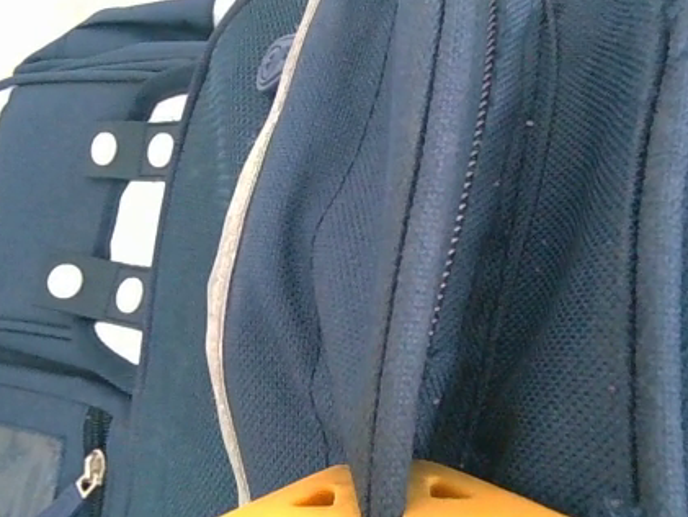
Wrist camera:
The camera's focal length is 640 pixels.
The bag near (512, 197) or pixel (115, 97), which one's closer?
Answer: bag near (512, 197)
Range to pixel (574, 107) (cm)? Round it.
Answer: 9
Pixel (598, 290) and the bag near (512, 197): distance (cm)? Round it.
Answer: 2
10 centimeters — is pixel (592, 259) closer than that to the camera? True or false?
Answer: true
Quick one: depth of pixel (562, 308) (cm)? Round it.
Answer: 9
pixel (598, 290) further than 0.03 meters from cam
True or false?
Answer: true
